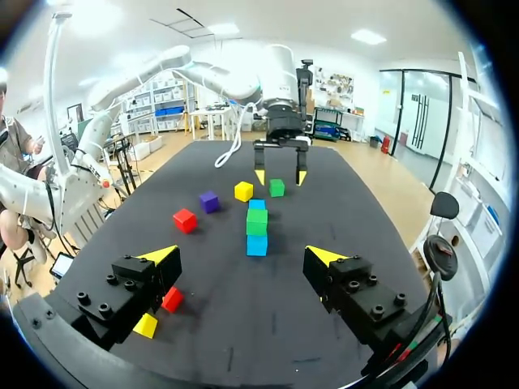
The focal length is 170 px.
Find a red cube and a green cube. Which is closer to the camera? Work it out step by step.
Red cube: pixel (184, 219), depth ≈ 28.3 cm
Green cube: pixel (256, 216), depth ≈ 25.0 cm
Compare the depths: 25.0 < 28.3
Closer to the camera: green cube
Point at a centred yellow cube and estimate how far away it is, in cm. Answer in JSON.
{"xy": [244, 190], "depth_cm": 36.8}
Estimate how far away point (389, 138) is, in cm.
336.3
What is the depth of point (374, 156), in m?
2.942
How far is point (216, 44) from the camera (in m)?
3.173
